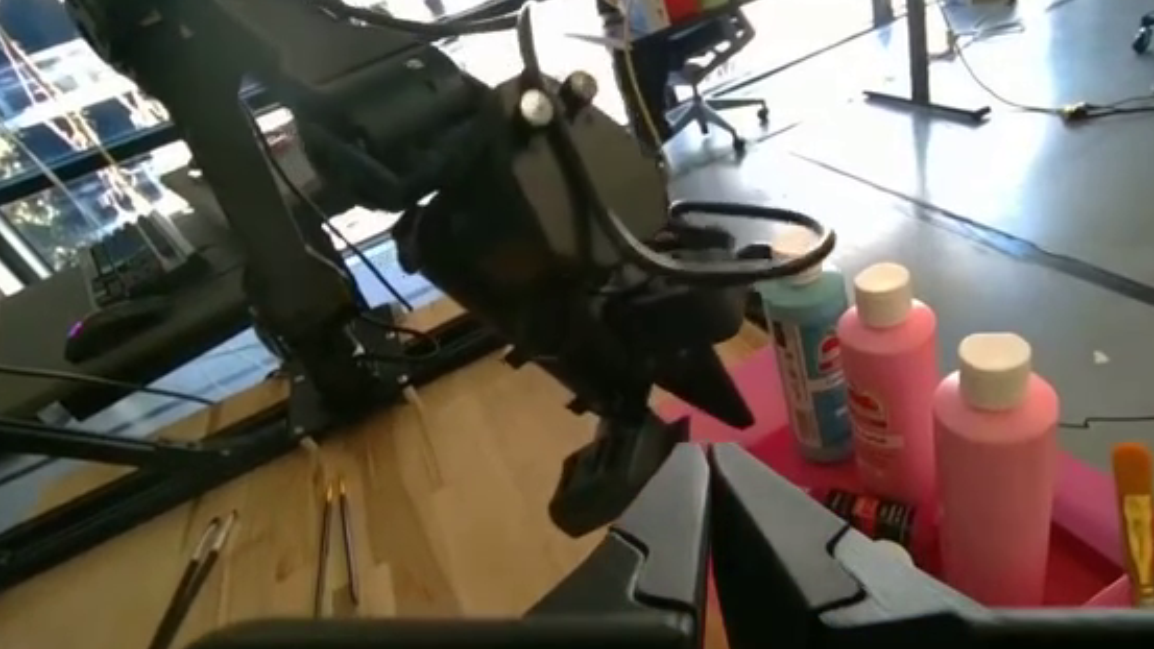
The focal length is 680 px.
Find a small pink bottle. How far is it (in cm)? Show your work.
Location: (998, 405)
Edges: (938, 470), (1054, 470)
Apparent size = 1054 - 938 = 116 px
Physical size ~ 4.8 cm
Depth = focal length * physical size / apparent size = 680 * 4.8 / 116 = 28.1 cm
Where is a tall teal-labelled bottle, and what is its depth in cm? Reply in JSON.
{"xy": [802, 297], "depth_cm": 38.9}
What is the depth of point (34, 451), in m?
0.575
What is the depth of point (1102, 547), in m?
0.338
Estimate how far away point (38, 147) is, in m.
2.847
